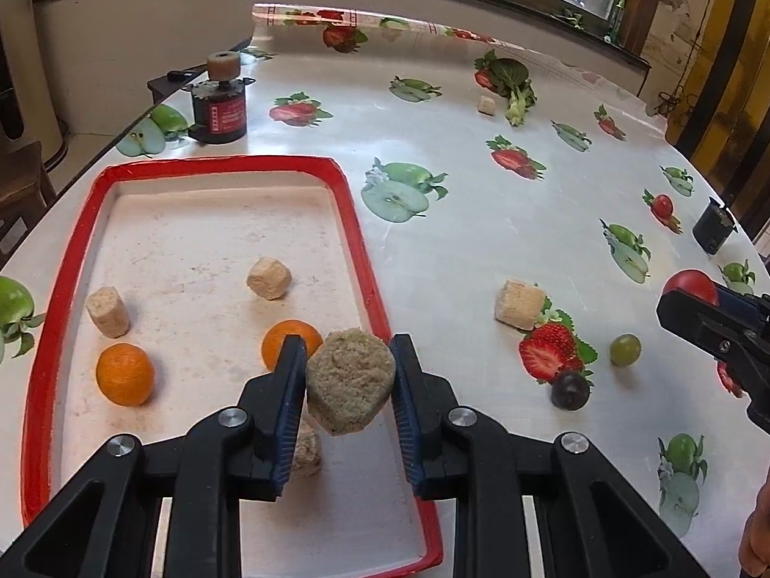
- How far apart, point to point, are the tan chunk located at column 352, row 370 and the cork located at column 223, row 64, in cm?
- Approximately 32.3 cm
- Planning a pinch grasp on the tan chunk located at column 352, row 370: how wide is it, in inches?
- Approximately 0.9 in
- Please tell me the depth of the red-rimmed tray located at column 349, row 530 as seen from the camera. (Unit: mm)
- Approximately 152 mm
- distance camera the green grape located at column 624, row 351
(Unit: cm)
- Approximately 22.4 cm
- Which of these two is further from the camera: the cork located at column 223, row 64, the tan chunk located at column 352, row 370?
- The cork
